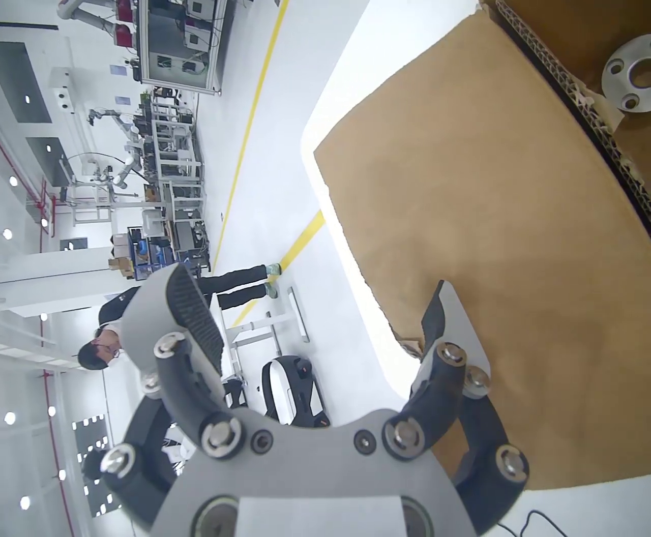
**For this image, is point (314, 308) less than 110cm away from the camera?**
No.

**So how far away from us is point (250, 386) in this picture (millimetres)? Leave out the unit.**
3600

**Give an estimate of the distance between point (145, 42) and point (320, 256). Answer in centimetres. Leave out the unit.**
294.7

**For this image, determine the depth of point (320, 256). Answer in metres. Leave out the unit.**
1.670

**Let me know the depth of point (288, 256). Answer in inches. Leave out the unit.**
82.2

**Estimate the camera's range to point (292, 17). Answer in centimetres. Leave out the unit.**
152.2

